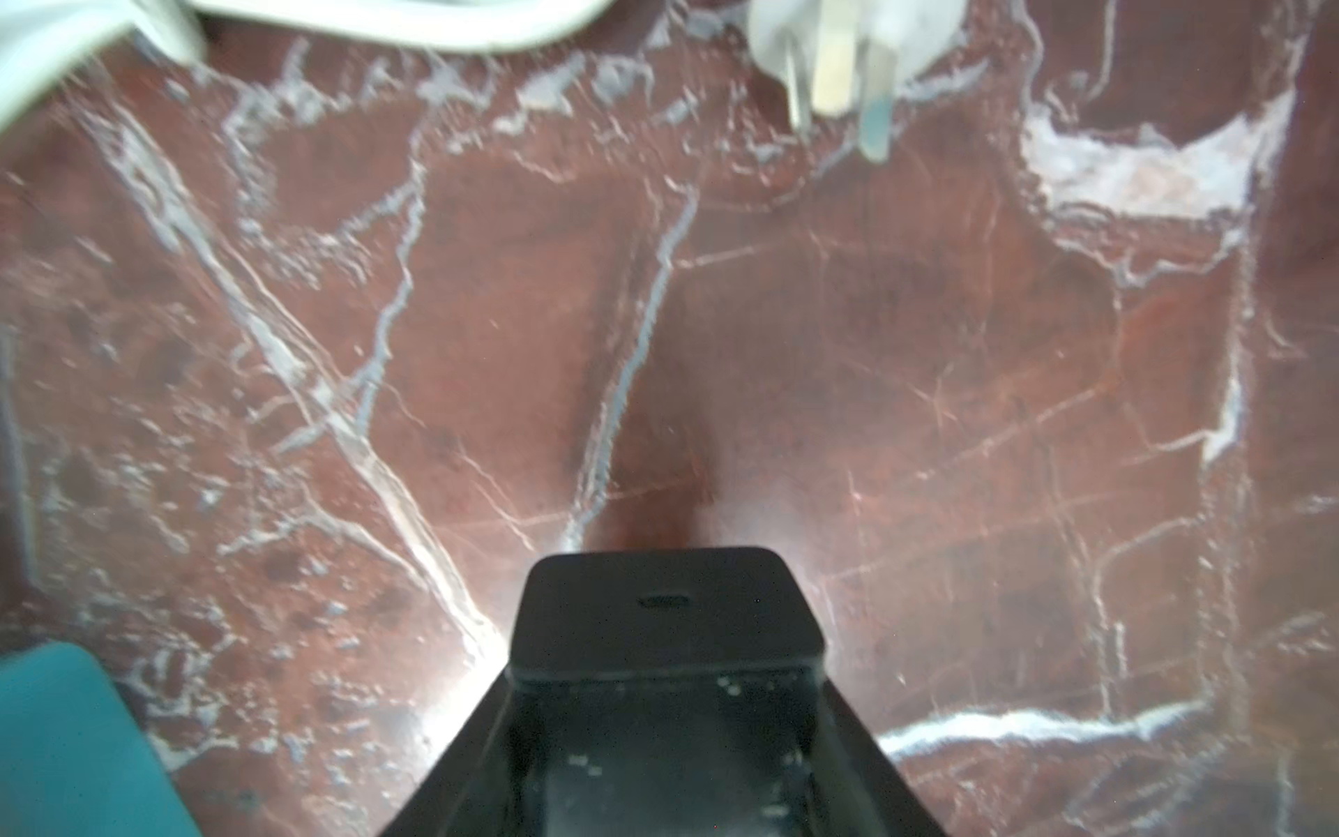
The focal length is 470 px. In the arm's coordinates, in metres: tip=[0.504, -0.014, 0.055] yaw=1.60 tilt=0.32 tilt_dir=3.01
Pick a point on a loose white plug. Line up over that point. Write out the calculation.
Loose white plug: pixel (849, 51)
Going straight down, the gripper lands at: (654, 586)
Gap right in the picture ~ 0.030 m
Gap up in the picture ~ 0.107 m
Picture right, in the arm's axes = (cos(yaw), sin(yaw)) = (cos(1.60), sin(1.60)) = (-0.029, 1.000)
Picture up, in the arm's axes = (-sin(yaw), cos(yaw)) = (-1.000, -0.029)
Move = gap right * picture right + gap up * picture up = 0.030 * (-0.029, 1.000) + 0.107 * (-1.000, -0.029) = (-0.108, 0.027) m
Goal = tip + move = (0.504, -0.014) + (-0.108, 0.027) = (0.396, 0.013) m
Distance to move = sqrt((-0.108)**2 + 0.027**2) = 0.111 m
Lined up before moving (within 0.02 m)? 0.111 >= 0.02, so no
